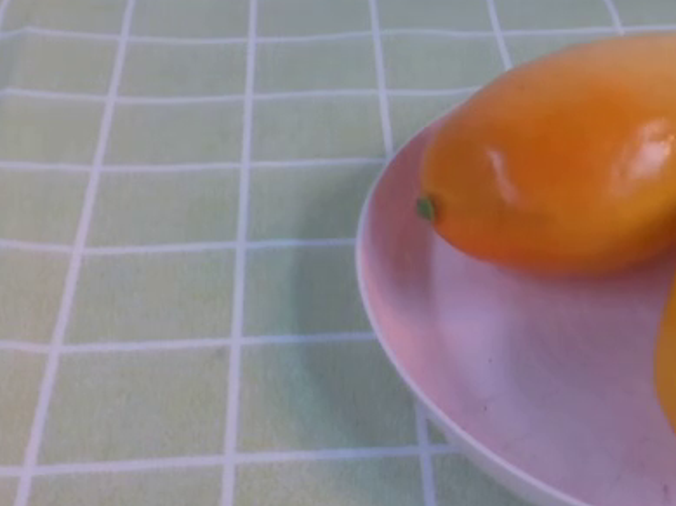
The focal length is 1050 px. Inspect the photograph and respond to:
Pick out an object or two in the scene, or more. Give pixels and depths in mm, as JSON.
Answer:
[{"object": "pink plate", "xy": [516, 379], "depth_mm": 279}]

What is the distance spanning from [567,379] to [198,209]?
0.13 metres

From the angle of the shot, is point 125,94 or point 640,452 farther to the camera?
point 125,94

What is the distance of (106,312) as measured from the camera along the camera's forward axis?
306 mm

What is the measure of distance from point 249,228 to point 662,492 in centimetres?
14.9

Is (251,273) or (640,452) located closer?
(640,452)

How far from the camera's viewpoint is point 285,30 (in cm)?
42.1

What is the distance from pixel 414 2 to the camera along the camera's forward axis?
43.5cm

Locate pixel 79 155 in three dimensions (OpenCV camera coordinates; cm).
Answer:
(-8.7, -3.3, 36.2)

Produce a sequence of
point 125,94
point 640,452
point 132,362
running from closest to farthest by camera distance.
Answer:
point 640,452
point 132,362
point 125,94

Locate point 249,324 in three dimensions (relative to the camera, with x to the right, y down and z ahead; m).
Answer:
(-0.025, 0.020, 0.301)

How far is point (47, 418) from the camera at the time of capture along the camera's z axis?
277 millimetres

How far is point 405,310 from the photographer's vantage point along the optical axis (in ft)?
0.96

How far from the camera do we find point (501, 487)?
0.845 ft

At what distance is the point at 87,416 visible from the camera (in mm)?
278

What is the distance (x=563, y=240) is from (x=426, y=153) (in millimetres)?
49

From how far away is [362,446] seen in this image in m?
0.27
